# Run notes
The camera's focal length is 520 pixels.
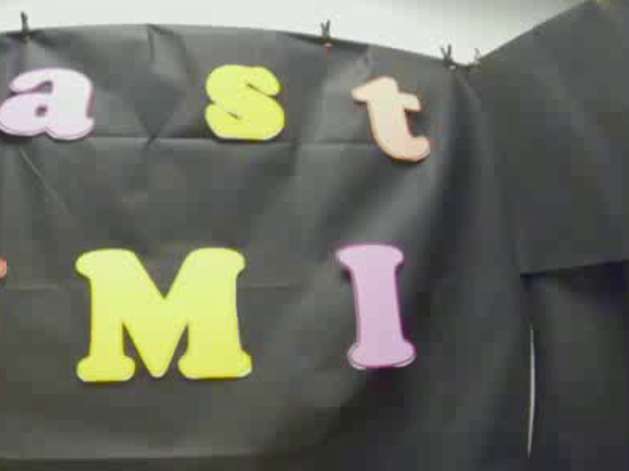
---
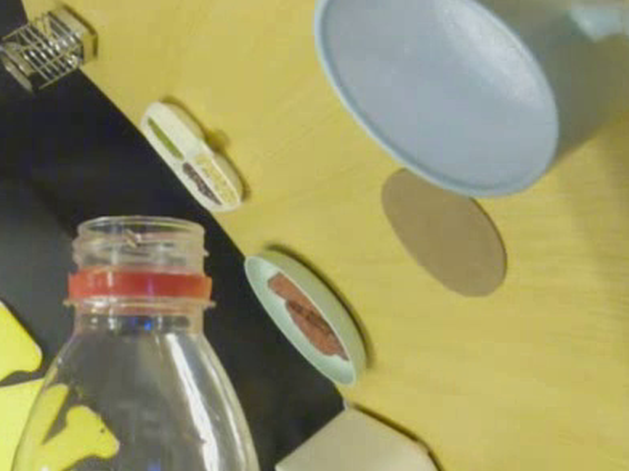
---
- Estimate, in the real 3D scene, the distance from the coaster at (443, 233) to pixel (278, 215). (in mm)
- Around 220mm
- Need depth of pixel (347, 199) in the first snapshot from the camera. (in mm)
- Around 1190mm
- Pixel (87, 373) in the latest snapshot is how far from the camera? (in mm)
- Around 88mm
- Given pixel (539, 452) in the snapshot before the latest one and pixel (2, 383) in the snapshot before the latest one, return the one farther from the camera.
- Pixel (539, 452) in the snapshot before the latest one
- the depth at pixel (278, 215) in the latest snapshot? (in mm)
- Around 530mm
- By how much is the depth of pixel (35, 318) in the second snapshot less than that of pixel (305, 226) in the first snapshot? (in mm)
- 445mm
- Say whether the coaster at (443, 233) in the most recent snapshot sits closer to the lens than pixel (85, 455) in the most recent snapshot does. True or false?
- False
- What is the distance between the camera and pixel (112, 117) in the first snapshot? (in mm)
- Around 1093mm
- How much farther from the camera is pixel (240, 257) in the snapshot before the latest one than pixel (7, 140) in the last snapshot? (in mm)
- 343mm
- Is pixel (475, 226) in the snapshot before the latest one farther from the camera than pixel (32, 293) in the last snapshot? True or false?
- True
